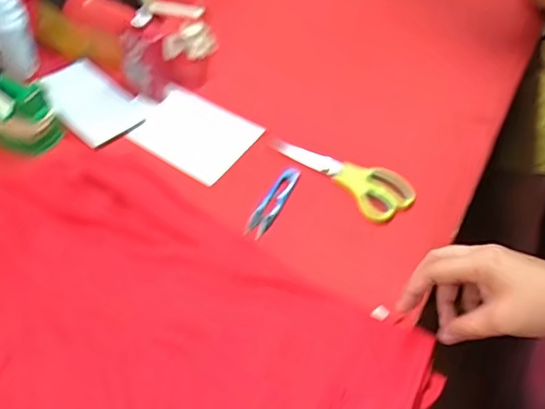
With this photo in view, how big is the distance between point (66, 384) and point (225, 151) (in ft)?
1.049

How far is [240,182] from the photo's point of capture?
0.636 meters

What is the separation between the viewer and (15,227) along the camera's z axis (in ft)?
1.777

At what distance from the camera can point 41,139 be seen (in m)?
0.603

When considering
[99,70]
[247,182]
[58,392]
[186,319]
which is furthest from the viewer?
[99,70]

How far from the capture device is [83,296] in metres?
0.506

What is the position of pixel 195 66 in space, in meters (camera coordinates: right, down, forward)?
(-0.102, -0.184, 0.710)

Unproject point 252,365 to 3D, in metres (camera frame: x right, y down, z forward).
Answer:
(-0.018, 0.144, 0.477)

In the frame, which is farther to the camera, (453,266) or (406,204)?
(406,204)

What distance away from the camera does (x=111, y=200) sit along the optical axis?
1.867 ft

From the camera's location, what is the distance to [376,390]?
0.471m

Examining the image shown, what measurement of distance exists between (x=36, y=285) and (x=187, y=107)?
29.6cm

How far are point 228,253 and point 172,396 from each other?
157 millimetres

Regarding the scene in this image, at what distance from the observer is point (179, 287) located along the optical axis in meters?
0.520

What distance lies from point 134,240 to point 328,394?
24.3 centimetres

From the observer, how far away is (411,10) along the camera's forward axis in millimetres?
1066

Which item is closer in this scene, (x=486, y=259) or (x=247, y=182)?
(x=486, y=259)

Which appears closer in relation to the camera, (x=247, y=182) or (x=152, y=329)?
(x=152, y=329)

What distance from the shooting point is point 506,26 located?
0.957m

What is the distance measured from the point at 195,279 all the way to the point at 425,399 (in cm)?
24.4

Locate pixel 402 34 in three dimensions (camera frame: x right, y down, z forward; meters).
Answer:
(0.271, -0.353, 1.110)

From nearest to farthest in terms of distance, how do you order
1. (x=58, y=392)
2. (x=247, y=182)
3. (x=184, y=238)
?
(x=58, y=392) → (x=184, y=238) → (x=247, y=182)

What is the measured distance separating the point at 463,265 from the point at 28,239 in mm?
418
